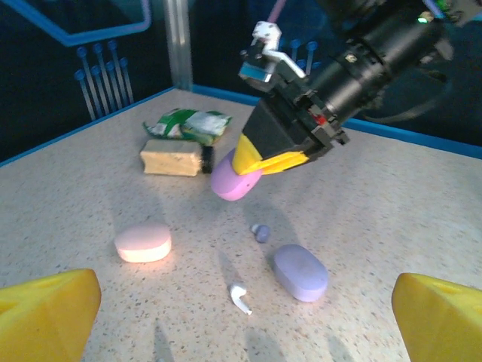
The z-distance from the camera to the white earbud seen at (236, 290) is 11 inches.
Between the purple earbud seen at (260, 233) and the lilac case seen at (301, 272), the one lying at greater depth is the purple earbud.
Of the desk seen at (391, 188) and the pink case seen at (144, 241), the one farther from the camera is the desk.
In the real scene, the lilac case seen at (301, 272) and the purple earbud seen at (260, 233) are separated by 3 inches, point to point.
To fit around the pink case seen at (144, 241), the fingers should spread 2 inches.
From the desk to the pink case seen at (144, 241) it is 14 inches.
